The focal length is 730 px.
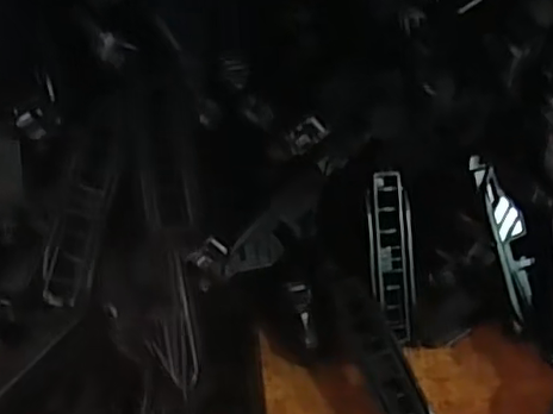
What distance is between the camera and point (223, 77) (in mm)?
282

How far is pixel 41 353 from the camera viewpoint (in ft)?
0.923

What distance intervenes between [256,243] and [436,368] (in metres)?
0.102

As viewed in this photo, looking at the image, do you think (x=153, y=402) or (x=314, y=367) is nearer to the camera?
(x=153, y=402)

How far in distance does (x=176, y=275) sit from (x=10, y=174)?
71 mm

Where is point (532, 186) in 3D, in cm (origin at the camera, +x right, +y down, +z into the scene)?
(11.2, -0.9, 32.0)

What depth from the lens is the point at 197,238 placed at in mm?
261

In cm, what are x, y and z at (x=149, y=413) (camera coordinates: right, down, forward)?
(-4.7, 7.6, 26.8)

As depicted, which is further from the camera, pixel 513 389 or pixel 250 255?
pixel 513 389

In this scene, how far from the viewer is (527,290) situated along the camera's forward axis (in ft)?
1.029

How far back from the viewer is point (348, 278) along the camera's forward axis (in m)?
0.307

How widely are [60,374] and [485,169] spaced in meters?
0.195

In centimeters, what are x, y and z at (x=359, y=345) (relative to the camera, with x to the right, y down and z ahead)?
(3.4, 5.7, 29.7)

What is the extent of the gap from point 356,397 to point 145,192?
12.8cm

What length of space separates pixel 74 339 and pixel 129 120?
0.092 m

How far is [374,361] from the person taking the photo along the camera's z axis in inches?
11.54

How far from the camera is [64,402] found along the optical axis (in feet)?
0.955

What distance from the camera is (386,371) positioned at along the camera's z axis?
0.955ft

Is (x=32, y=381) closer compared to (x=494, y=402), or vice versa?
(x=32, y=381)

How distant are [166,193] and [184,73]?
4.5cm

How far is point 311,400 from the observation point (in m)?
0.310
